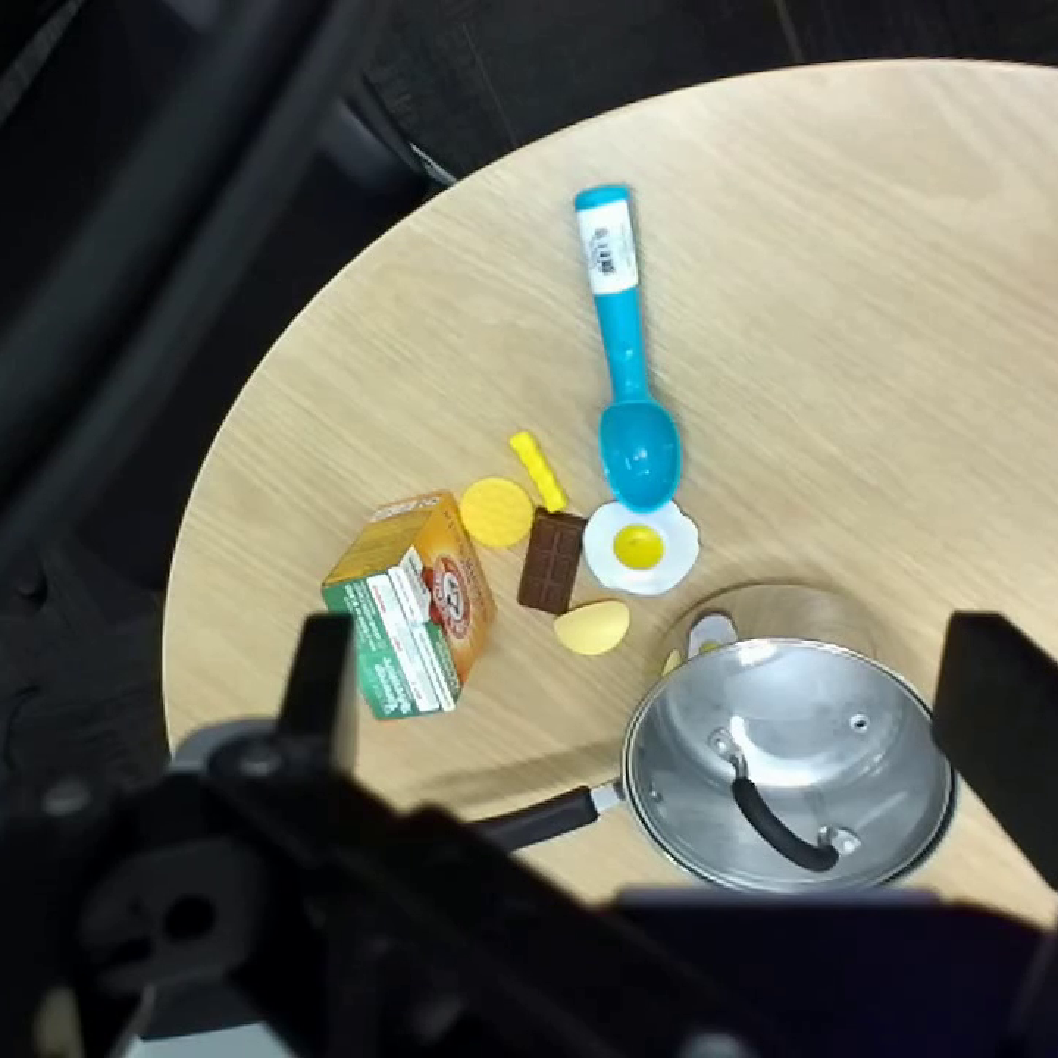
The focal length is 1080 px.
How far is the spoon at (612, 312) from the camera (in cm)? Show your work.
Actual span ≈ 18.1 cm
Endpoints: (588, 190), (652, 508)
Apparent span = sqrt((652 - 588)^2 + (508 - 190)^2) = 324 px
Depth = focal length * actual span / apparent span = 1080 * 18.1 / 324 = 60.3 cm
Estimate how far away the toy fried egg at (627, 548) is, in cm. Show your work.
Actual span ≈ 6.9 cm
Endpoints: (584, 548), (698, 548)
Apparent span = 698 - 584 = 114 px
Depth = focal length * actual span / apparent span = 1080 * 6.9 / 114 = 65.4 cm
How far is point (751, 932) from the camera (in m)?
0.093
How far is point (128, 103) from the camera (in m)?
0.883
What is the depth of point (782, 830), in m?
0.612
